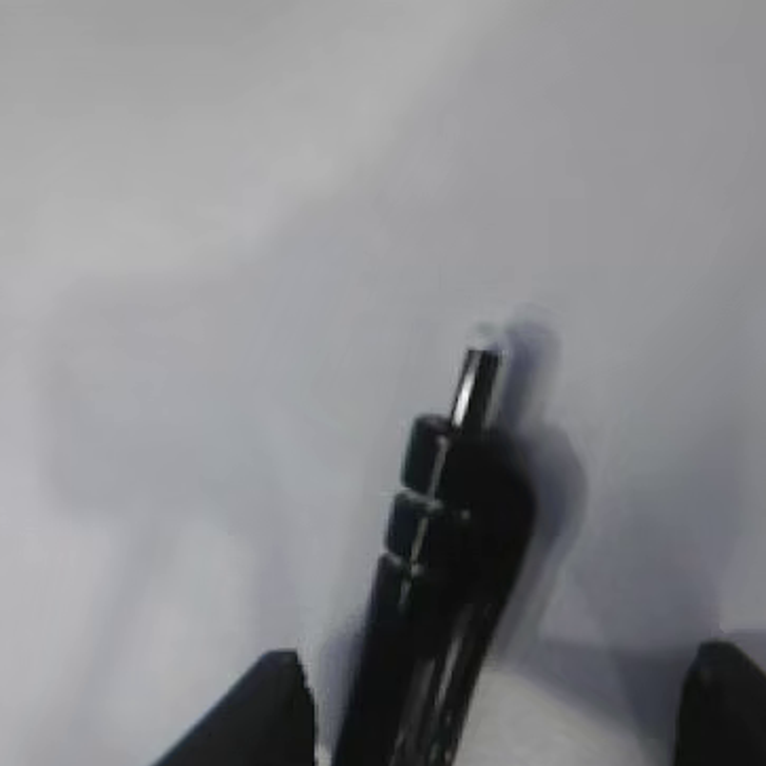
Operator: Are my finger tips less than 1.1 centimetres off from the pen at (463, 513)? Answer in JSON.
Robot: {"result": false}
